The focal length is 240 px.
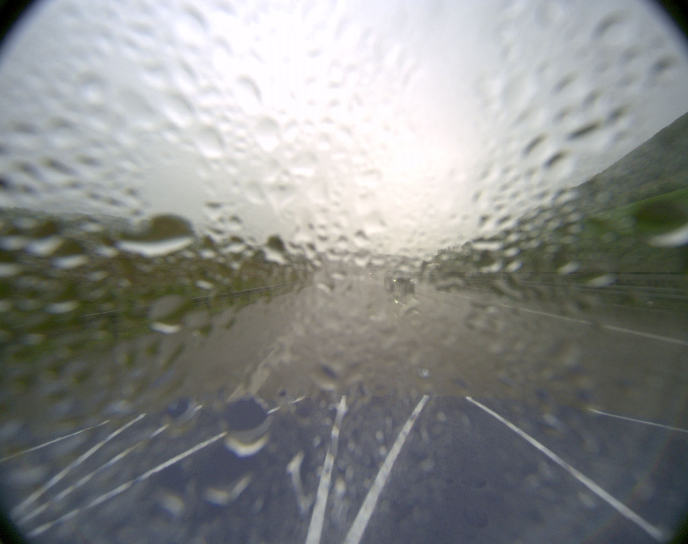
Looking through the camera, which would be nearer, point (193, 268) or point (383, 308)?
point (383, 308)

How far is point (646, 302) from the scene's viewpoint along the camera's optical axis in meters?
7.89

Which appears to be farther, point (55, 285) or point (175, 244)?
point (175, 244)

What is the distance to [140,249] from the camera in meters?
17.6

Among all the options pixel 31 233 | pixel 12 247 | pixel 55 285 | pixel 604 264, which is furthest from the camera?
pixel 604 264

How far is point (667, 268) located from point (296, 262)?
172ft

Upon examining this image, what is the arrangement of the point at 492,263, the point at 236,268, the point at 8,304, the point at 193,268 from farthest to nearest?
the point at 492,263 → the point at 236,268 → the point at 193,268 → the point at 8,304

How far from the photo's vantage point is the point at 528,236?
171ft

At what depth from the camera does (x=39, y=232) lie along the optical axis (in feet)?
41.1

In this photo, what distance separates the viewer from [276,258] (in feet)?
148

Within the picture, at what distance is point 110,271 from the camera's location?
492 inches

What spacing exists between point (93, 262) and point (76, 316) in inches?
241

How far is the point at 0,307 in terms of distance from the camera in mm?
7151

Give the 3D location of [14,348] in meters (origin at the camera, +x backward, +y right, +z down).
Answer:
(-4.26, -5.83, 1.29)

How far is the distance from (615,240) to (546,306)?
3355 cm

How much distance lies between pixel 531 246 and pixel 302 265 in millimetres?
50390

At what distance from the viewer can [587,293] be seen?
33.1ft

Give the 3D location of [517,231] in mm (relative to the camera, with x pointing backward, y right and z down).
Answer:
(-60198, 42960, -10657)

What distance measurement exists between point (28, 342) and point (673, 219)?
48625 mm

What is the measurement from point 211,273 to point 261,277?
8.03 meters

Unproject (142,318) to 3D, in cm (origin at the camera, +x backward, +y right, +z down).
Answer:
(-689, -578, 126)

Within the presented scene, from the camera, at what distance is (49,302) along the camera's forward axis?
27.3 feet

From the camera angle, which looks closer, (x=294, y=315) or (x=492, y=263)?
(x=294, y=315)
